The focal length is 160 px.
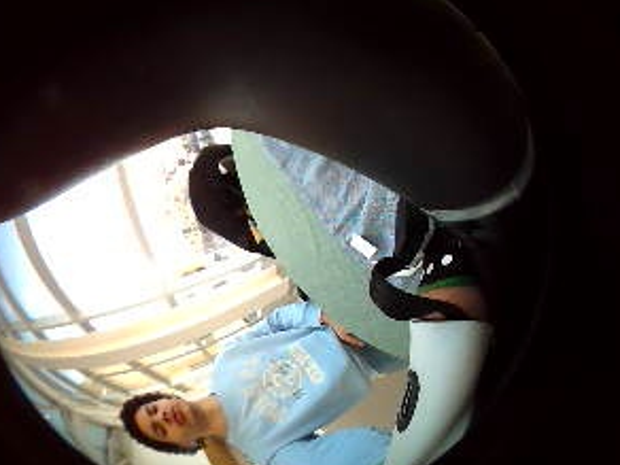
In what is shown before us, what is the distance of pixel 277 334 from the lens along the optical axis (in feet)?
1.731

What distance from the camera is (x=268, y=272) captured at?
1804 millimetres

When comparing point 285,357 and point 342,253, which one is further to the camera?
point 285,357

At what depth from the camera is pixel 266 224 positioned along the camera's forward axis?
0.429 meters

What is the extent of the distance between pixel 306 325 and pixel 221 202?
63.2 cm

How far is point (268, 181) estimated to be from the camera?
14.39 inches

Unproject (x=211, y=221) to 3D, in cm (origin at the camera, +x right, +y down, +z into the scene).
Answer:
(-46.5, -4.9, 68.9)

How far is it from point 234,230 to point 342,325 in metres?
0.617

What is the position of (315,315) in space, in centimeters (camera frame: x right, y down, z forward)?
(2.5, 25.5, 48.4)

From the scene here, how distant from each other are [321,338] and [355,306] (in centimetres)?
25.5

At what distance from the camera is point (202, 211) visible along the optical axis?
671 millimetres

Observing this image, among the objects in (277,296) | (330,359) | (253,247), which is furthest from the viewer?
(277,296)

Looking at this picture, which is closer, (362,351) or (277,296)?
(362,351)

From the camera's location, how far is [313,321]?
481 mm

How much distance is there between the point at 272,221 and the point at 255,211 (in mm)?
81

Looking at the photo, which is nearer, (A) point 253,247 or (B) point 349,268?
(B) point 349,268

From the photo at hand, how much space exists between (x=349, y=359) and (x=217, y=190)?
0.836 metres

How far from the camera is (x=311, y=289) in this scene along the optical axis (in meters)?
0.378

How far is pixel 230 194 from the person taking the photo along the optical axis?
2.271 feet

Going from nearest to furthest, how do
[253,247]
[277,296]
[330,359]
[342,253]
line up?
[342,253], [330,359], [253,247], [277,296]

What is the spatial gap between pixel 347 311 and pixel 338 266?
10.1 cm

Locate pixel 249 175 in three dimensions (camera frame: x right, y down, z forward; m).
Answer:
(-0.160, -0.158, 0.412)

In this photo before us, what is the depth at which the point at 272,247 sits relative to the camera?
0.441 metres
